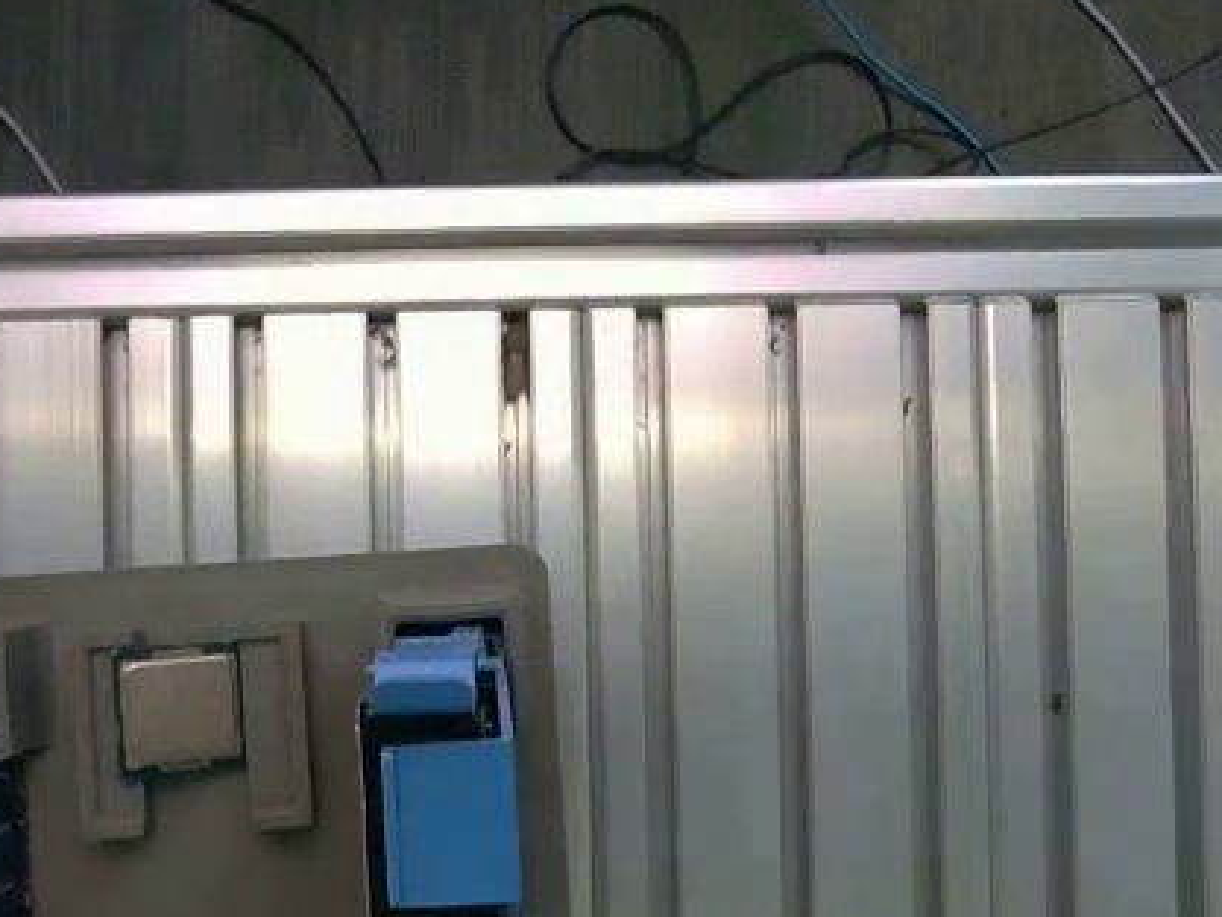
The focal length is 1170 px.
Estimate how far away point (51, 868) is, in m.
0.335
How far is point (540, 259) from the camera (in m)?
0.351
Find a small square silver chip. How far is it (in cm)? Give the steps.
Location: (180, 710)
Edge pixels: (121, 714), (238, 706)
Apparent size = √((238 - 121)² + (714 - 706)²) = 117 px
True size ≈ 3.2 cm
Distance from the camera = focal length × true size / apparent size = 1170 × 3.2 / 117 = 32.0 cm
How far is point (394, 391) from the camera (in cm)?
35.5
